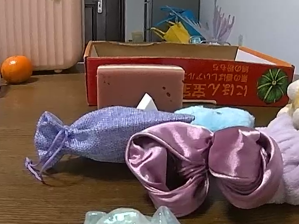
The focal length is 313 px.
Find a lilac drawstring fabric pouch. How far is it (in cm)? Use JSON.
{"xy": [109, 137], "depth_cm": 23.6}
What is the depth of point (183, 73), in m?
0.337
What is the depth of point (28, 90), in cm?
52.4
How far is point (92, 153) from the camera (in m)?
0.245
